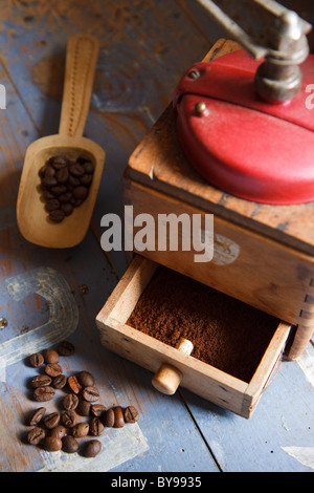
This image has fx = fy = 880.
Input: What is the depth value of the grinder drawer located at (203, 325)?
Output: 51.4 cm.
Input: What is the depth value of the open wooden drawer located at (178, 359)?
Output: 47.8 cm.
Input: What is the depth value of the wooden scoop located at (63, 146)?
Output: 58.5 cm.
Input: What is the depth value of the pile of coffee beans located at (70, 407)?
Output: 50.5 cm.
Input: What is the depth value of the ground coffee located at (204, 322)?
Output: 51.4 cm.
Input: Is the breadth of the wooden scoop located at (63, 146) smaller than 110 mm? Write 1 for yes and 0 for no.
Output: 1
